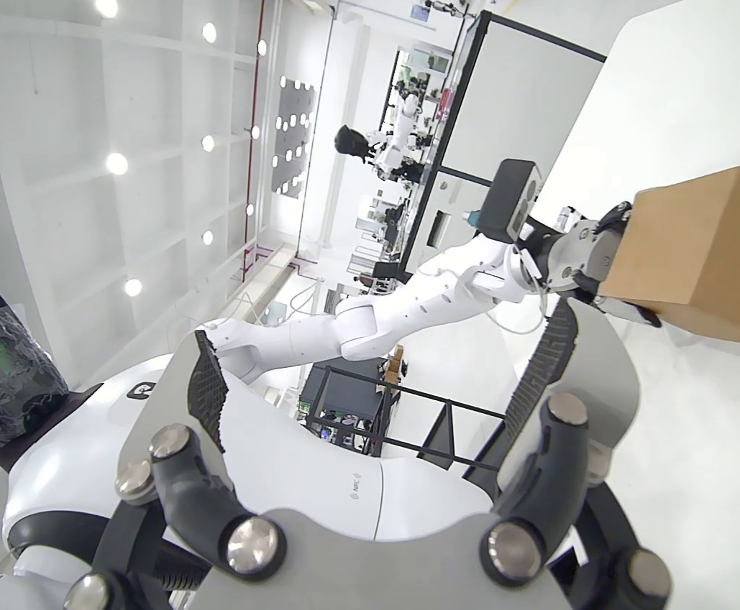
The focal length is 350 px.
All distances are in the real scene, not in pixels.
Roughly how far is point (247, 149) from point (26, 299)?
392.9 cm

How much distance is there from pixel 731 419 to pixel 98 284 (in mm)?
5547

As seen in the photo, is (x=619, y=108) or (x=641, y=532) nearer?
(x=641, y=532)

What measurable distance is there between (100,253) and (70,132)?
4.617ft

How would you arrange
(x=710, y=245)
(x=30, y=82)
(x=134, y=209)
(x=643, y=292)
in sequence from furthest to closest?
(x=134, y=209), (x=30, y=82), (x=643, y=292), (x=710, y=245)

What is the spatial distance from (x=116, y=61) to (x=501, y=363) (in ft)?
17.298

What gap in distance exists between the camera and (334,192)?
6431 millimetres

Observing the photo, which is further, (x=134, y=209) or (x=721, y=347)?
(x=134, y=209)

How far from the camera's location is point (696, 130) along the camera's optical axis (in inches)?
13.53

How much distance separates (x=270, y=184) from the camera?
6429 millimetres

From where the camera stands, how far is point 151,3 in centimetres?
407.7

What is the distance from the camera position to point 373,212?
6067 millimetres

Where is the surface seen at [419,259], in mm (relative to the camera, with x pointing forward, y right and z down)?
(1161, 154, -147)

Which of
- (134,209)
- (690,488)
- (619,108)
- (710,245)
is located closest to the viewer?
(710,245)

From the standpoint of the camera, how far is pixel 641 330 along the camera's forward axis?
351mm

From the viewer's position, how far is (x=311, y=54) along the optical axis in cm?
599.2

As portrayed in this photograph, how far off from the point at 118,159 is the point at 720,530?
5605mm

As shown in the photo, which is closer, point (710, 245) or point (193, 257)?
point (710, 245)

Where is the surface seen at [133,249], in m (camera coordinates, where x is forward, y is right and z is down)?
(4.752, -3.218, -0.727)

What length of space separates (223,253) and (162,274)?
1.068m

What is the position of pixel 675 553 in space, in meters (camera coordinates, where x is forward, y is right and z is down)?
(0.240, 0.248, 0.203)

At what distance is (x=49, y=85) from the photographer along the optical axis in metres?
3.443

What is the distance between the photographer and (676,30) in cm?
41.0
